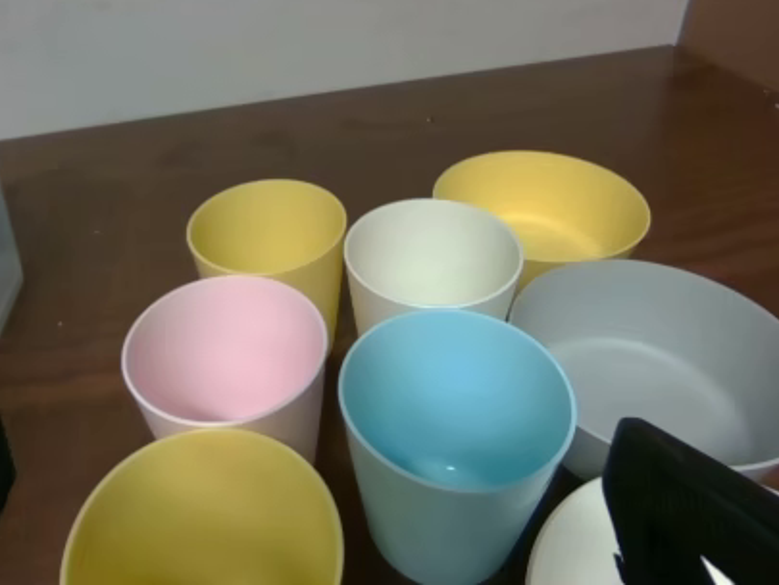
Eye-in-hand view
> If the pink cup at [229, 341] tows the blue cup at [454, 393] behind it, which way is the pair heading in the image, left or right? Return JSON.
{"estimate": "left"}
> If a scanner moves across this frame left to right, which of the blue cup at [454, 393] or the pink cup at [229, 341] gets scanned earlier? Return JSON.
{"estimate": "the pink cup"}
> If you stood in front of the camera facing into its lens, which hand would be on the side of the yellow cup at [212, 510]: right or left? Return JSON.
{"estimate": "right"}
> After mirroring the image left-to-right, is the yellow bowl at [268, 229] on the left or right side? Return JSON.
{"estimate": "right"}
